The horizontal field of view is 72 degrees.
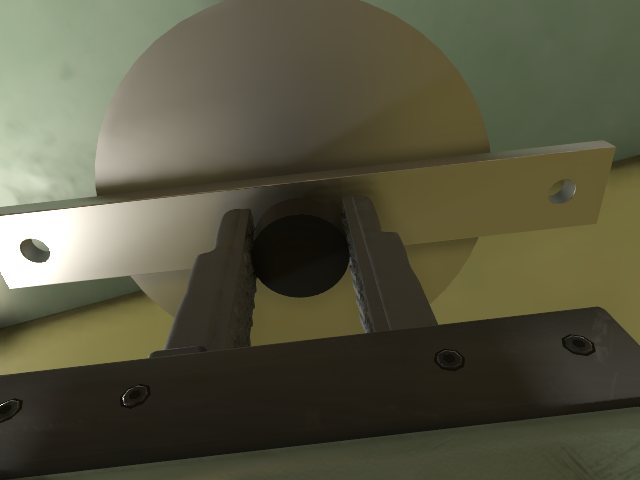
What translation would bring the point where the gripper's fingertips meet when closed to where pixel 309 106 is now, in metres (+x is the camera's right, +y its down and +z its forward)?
(0.004, -0.041, -0.011)

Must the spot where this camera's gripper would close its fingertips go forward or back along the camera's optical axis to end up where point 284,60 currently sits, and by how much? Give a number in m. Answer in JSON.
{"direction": "back", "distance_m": 0.019}

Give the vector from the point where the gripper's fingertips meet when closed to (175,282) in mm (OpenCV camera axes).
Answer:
(-54, 23, 23)

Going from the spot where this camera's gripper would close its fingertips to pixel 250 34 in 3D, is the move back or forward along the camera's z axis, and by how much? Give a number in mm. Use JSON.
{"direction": "back", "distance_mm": 23}

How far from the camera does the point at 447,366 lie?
6.9 cm

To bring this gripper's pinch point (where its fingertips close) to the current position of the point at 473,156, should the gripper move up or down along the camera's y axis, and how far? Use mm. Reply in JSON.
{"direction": "up", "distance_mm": 26}

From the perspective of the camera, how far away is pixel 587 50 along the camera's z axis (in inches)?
13.34

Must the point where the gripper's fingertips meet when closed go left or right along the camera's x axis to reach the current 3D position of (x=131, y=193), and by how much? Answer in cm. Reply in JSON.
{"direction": "left", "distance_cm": 6.2}

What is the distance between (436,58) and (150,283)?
14.1 centimetres

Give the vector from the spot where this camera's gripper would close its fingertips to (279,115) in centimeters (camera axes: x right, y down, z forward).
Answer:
(-0.7, -3.8, -1.0)

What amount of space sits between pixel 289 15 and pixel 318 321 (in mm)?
125

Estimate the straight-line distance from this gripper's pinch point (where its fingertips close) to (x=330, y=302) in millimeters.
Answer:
48

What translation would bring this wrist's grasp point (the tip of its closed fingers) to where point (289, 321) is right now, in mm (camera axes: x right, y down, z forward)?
(-6, 42, 37)

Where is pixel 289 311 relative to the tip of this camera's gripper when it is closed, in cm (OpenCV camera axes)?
(-0.6, 3.7, 3.4)

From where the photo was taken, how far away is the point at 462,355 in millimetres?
71

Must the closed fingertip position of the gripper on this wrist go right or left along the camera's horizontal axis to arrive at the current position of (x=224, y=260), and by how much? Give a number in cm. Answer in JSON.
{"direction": "left", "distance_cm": 2.0}

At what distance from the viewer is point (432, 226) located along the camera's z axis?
0.560 ft

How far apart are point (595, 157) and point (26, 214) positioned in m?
0.21

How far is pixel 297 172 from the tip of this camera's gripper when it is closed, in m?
0.02

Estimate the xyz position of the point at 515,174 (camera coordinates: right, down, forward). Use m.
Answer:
(0.072, -0.024, 0.162)
